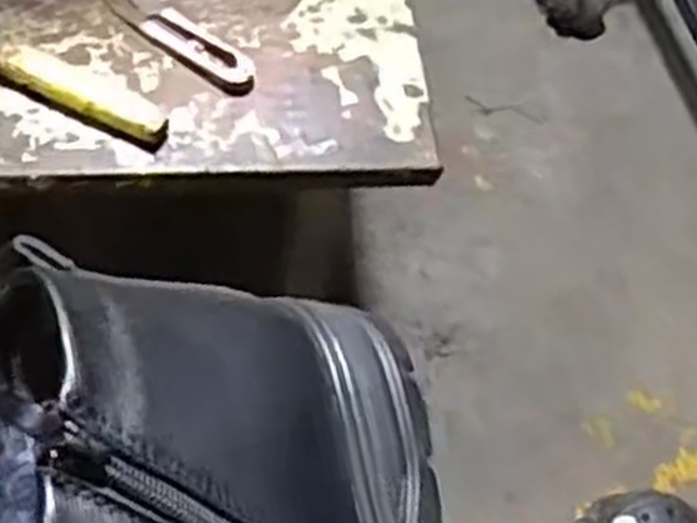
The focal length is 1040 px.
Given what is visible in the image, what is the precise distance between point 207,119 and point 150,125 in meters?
0.034

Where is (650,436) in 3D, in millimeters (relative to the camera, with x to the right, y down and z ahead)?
(250, 145, 905)

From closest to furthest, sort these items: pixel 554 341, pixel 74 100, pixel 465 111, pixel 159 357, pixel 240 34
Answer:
1. pixel 159 357
2. pixel 74 100
3. pixel 240 34
4. pixel 554 341
5. pixel 465 111

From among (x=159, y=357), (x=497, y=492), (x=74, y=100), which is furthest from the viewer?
(x=497, y=492)

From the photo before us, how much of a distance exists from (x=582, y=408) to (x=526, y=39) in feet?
1.333

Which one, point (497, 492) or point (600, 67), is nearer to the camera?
point (497, 492)

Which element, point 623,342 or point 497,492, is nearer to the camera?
point 497,492

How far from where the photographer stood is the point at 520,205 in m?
0.962

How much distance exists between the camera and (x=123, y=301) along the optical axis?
28.9 centimetres

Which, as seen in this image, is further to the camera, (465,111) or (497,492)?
(465,111)

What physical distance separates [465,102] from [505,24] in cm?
13.6

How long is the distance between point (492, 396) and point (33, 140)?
1.690 feet

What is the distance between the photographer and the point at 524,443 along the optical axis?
0.879 m

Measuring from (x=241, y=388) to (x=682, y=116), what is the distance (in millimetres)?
852

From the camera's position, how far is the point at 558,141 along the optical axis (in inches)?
39.97

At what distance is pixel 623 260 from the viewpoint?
958mm

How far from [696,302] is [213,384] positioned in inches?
29.16

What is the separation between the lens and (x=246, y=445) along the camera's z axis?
0.287 m

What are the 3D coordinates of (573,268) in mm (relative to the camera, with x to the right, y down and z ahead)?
(198, 6, 951)

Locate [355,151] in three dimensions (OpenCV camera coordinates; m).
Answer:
(0.003, -0.055, 0.519)

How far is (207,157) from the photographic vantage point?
1.655ft

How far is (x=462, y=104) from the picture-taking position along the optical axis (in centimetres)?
104.1

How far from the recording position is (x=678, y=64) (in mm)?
1095
